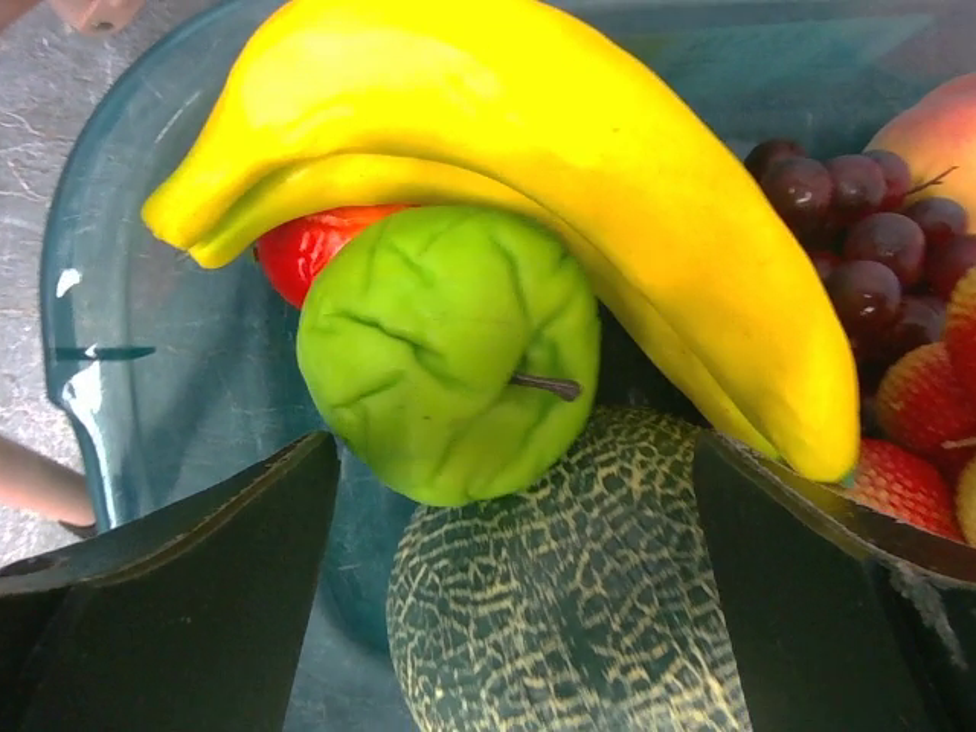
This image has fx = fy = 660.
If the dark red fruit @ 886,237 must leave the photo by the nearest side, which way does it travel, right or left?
right
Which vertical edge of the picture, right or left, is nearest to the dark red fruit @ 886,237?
right
